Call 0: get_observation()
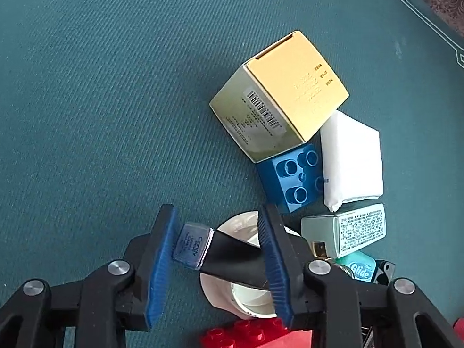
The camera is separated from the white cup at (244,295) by 5.0 inches.
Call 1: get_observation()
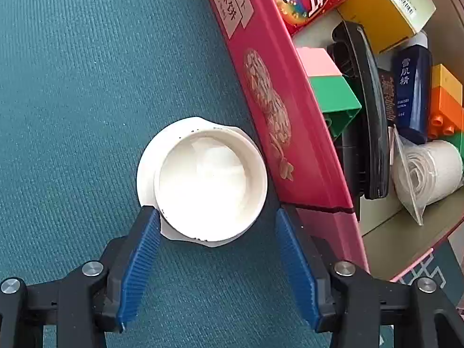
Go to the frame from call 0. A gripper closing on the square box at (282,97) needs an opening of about 1.7 inches.
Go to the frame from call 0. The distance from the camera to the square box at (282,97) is 4.8 inches.
